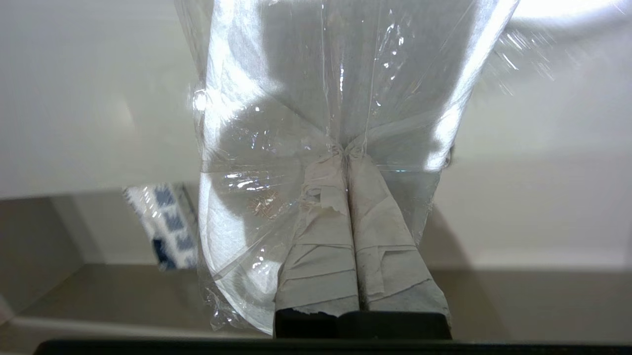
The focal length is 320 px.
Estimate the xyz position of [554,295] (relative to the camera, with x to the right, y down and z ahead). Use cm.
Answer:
(29.7, 14.7, 39.5)

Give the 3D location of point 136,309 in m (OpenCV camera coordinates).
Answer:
(-0.305, 0.221, 0.530)

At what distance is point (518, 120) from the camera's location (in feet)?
1.126

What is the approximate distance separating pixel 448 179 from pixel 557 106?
13.4 cm

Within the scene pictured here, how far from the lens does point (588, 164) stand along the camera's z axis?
0.343m

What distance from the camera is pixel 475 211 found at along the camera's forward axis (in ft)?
1.323

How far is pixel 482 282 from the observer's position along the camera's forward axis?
42.8cm

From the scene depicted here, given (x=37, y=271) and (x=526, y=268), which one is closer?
(x=526, y=268)

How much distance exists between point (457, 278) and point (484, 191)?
13.3 centimetres

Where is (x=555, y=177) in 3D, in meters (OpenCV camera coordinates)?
(0.269, -0.001, 0.358)

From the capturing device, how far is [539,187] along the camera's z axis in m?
0.368

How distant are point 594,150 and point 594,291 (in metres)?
0.183

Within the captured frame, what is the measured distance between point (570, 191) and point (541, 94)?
4.80 inches

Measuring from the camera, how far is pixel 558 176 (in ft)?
1.171

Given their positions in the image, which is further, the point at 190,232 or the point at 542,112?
the point at 190,232

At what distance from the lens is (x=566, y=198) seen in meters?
0.365

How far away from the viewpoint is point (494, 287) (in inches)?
16.57

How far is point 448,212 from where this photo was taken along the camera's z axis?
41.3 cm

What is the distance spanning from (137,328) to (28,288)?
0.955 ft

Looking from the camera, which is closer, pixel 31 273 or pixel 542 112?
pixel 542 112

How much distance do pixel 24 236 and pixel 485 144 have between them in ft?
2.617
